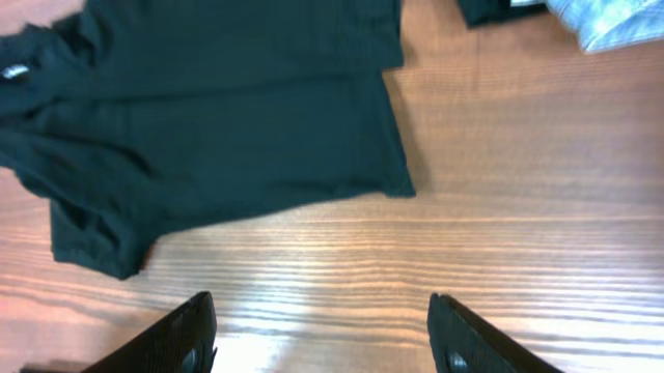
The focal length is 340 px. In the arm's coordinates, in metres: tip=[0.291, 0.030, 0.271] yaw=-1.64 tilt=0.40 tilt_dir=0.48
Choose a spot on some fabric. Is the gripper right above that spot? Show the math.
Fabric: at (197, 114)
Spot straight below the gripper: (385, 196)
Error right in the image ~ -0.230 m
Error up in the image ~ 0.093 m
Image right, in the arm's axes = (cos(yaw), sin(yaw)) = (cos(-1.64), sin(-1.64)) = (-0.069, -0.998)
Image up, in the arm's axes = (-sin(yaw), cos(yaw)) = (0.998, -0.069)
Move = error right * image right + error up * image up = -0.230 * (-0.069, -0.998) + 0.093 * (0.998, -0.069) = (0.109, 0.223) m
Goal = tip + move = (0.291, 0.030) + (0.109, 0.223) = (0.400, 0.253) m
Distance to move = sqrt(0.109**2 + 0.223**2) = 0.248 m
Lined up (within 0.02 m)? 0.248 >= 0.02, so no
